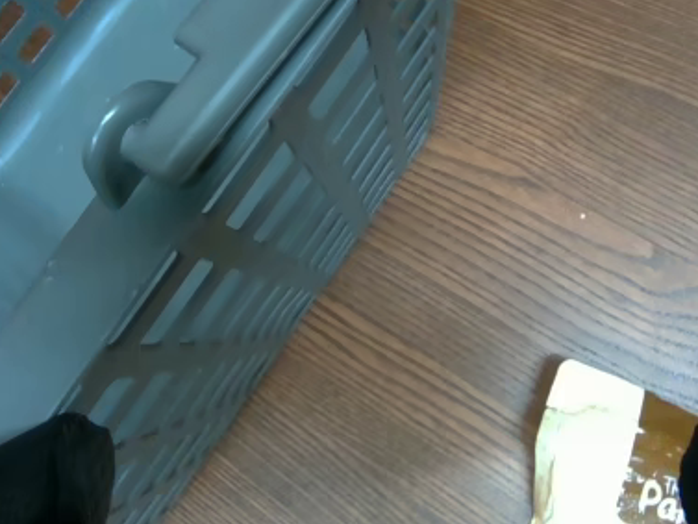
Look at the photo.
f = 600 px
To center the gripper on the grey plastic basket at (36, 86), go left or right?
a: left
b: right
a: left
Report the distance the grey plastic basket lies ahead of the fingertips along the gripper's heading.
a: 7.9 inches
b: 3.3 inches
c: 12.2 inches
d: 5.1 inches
c: 12.2 inches
